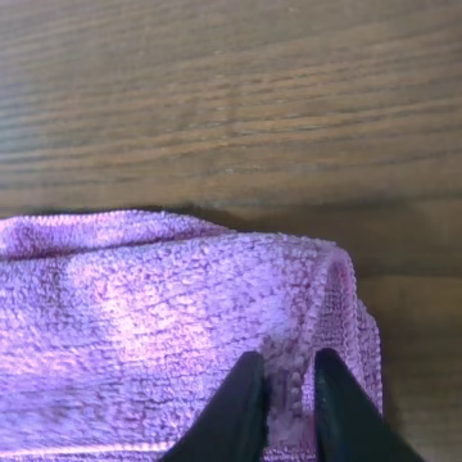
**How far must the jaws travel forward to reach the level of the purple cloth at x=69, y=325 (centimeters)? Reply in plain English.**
5.3cm or so.

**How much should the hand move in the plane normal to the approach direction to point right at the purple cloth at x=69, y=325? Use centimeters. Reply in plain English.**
Move 8.0cm to the left and 2.6cm down.

